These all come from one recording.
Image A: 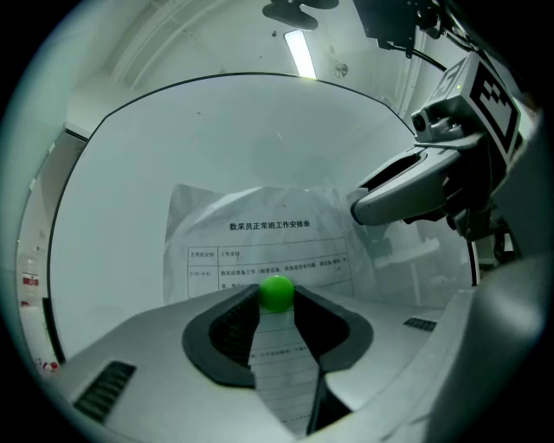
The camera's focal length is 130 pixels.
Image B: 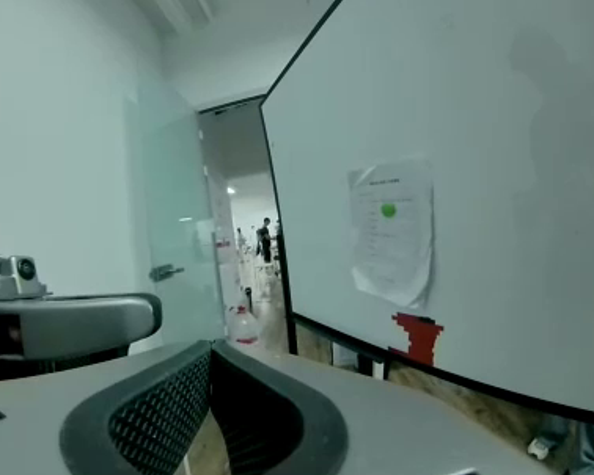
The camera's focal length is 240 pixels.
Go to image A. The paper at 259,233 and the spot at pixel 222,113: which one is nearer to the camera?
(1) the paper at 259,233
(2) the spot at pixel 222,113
1
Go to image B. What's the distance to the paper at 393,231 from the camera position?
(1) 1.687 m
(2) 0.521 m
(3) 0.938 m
2
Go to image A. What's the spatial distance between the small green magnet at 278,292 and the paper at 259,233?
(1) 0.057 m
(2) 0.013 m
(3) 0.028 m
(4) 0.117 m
1
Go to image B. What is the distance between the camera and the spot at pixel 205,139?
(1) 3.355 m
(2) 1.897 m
2
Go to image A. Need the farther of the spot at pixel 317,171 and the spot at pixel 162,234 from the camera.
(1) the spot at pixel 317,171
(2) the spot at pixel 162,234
1
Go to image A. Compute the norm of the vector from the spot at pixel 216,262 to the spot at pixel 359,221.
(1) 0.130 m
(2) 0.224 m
1
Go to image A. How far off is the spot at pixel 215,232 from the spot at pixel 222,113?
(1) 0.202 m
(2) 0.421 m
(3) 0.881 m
1
